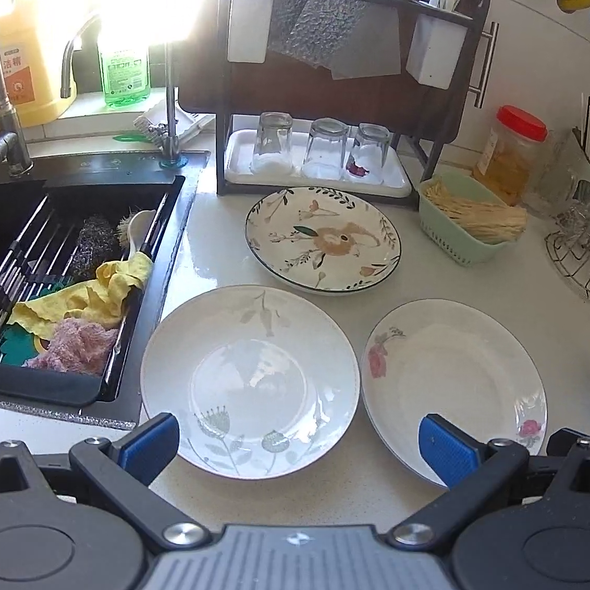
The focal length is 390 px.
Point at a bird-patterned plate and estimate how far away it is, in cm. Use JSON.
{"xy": [325, 241], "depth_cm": 46.0}
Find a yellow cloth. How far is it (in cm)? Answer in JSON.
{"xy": [96, 299], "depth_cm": 41.9}
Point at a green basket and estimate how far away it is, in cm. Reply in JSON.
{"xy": [467, 250], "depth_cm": 44.3}
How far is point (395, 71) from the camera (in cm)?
38.9
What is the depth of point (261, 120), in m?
0.475
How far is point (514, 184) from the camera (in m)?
0.557
